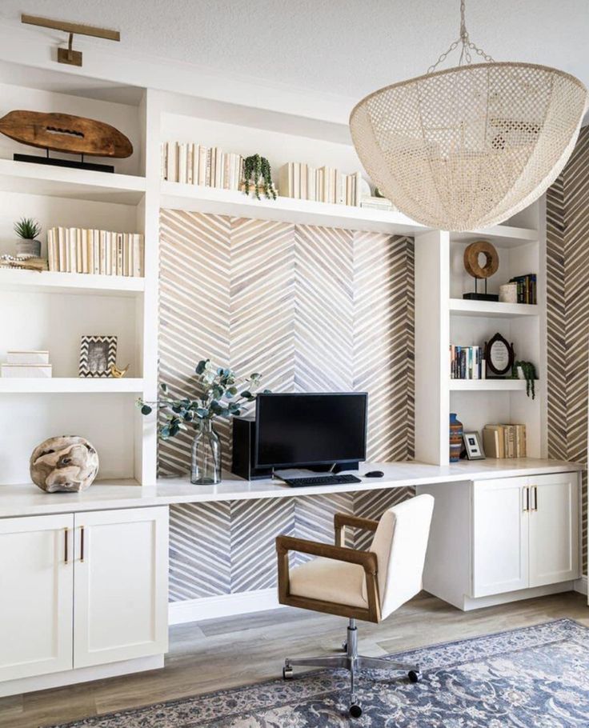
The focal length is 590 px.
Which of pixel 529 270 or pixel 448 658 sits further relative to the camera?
pixel 529 270

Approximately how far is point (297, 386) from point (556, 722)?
2107 mm

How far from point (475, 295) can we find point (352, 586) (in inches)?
89.6

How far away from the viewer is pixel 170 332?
11.0 ft

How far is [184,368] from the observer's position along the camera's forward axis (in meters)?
3.37

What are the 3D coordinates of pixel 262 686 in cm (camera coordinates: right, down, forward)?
(-14, 144, 262)

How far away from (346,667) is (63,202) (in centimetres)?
268

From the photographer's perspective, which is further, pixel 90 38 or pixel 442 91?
pixel 90 38

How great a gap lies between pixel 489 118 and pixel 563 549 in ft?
10.0

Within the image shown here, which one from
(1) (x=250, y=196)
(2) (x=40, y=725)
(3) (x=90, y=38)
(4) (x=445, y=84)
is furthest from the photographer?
(1) (x=250, y=196)

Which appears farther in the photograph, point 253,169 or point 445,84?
point 253,169

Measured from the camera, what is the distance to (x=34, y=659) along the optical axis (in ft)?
8.20

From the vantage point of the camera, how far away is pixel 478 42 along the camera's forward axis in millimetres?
2771

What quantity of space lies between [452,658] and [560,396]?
1.93 meters

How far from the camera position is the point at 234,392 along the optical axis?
122 inches

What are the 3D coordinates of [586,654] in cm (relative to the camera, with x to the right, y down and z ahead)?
(146, 145, 293)

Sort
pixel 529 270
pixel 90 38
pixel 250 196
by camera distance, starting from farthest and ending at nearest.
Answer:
pixel 529 270
pixel 250 196
pixel 90 38

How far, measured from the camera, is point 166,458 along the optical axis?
3297 millimetres

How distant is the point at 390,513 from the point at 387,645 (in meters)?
1.06

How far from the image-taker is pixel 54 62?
2.78 m

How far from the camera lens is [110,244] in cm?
294

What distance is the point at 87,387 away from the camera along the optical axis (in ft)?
9.29

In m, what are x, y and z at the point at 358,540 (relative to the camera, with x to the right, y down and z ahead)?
(0.41, 1.15, 3.81)
